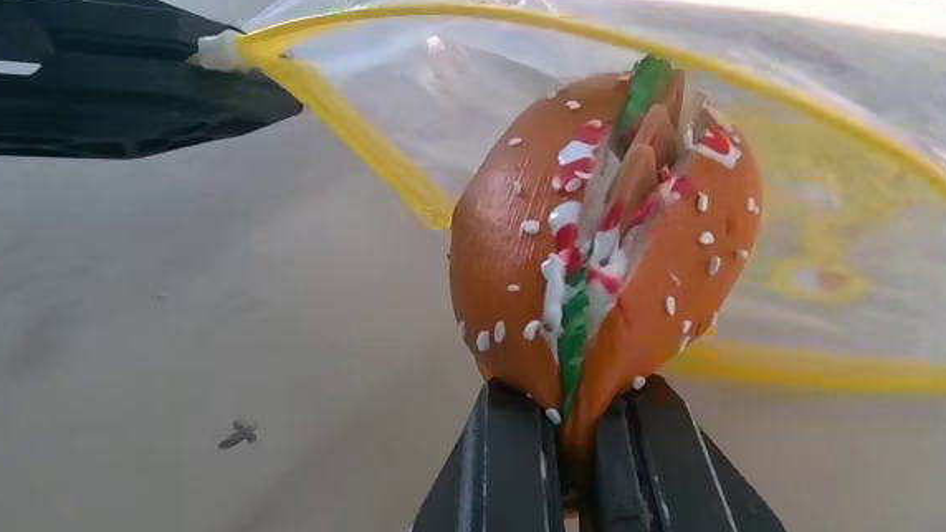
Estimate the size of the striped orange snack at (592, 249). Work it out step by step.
Physical span ≈ 3.8 cm
Edge pixels: (485, 160), (696, 336)
Span in the image = √((696 − 485)² + (336 − 160)²) = 275 px
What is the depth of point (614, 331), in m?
0.075
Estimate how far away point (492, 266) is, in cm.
8.2
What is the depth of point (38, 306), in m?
0.178
